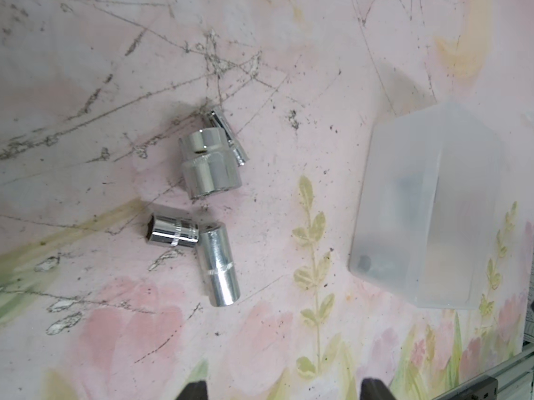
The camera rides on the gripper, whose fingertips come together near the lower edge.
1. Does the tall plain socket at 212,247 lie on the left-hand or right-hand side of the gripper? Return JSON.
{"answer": "left"}
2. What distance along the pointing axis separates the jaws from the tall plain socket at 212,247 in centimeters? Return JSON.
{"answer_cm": 9.8}
